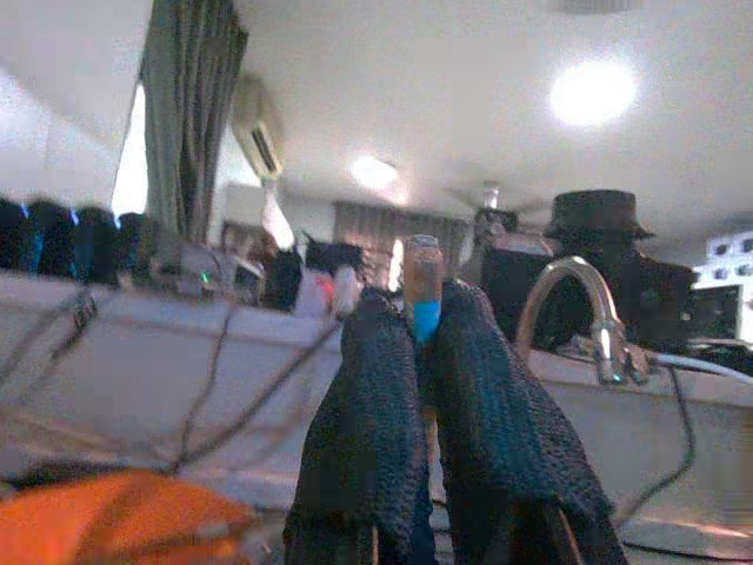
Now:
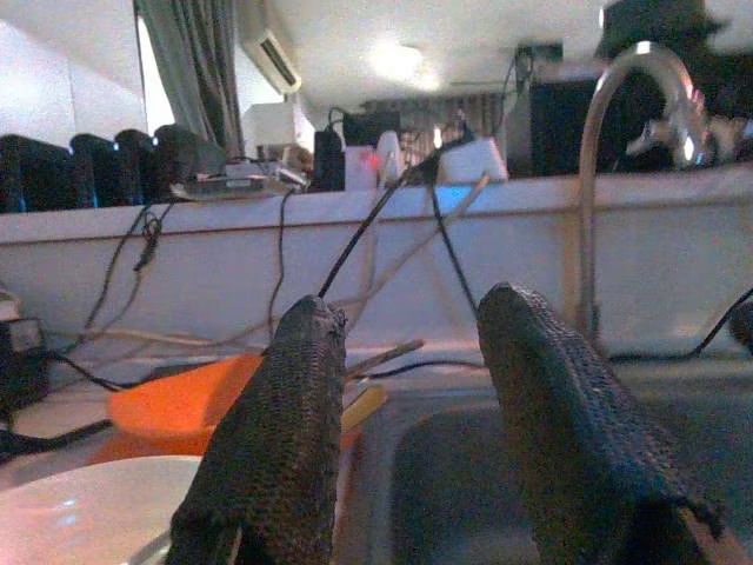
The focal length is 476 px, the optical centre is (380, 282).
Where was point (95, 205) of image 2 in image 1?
[35, 274]
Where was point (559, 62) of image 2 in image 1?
[512, 233]
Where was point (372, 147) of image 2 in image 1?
[330, 276]
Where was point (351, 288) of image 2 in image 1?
[279, 415]
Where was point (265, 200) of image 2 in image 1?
[212, 306]
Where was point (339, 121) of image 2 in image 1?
[304, 244]
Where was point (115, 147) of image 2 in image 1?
[75, 220]
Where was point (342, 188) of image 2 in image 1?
[293, 311]
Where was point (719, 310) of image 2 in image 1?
[628, 498]
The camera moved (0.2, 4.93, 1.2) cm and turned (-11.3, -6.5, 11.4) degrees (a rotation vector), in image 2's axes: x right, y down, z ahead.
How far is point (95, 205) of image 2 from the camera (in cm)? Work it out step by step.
In image 1: (35, 274)
Lens distortion: small
Without the rotation = (35, 274) rotated by (11.3, 6.5, -11.4) degrees = (105, 243)
Shift in y = 243 − 205 = 38 px
Pixels from centre = 243 − 282 = -39 px
Depth = (focal length × move down − pixels from centre × move ahead) / shift = (476 × 4.93 − (-39) × 1.2) / 38 = (2346.68 − (-46.8)) / 38 = 2393.48 / 38 = 63.0 cm
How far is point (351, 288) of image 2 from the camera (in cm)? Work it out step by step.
In image 1: (279, 415)
Lens distortion: small
Without the rotation = (279, 415) rotated by (11.3, 6.5, -11.4) degrees = (354, 328)
Shift in y = 328 − 288 = 40 px
Pixels from centre = 328 − 282 = 46 px
Depth = (focal length × move down − pixels from centre × move ahead) / shift = (476 × 4.93 − 46 × 1.2) / 40 = (2346.68 − 55.2) / 40 = 2291.48 / 40 = 57.3 cm
